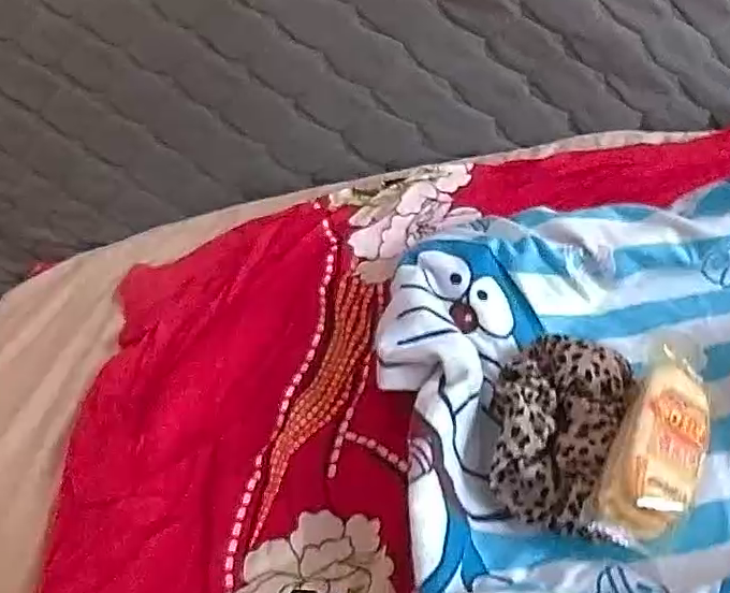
Of the spot at pixel <318, 243> and the red floral bedspread at pixel <165, 444>, is the latter farther from the camera? Answer: No.
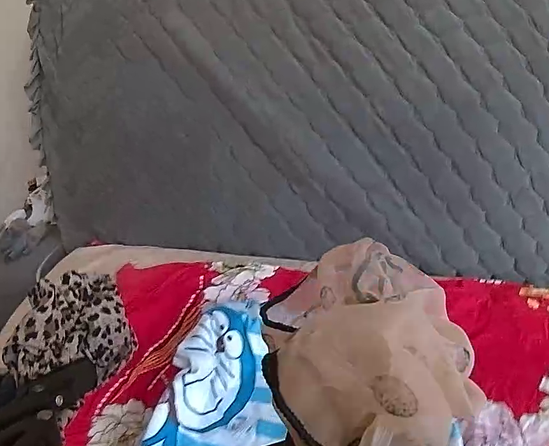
Of the spot at pixel <483, 286> and the sheer cloth at pixel <377, 362>, is the latter farther from the camera? Answer: No.
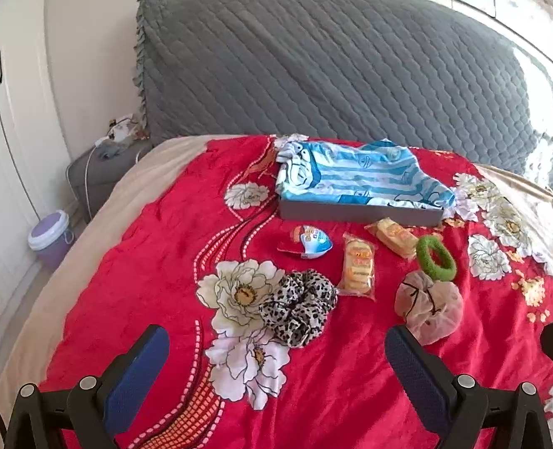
Of the spot at pixel <188, 168> and the quilted grey headboard at pixel <346, 62>, is the latter farther from the camera? Answer: Yes.
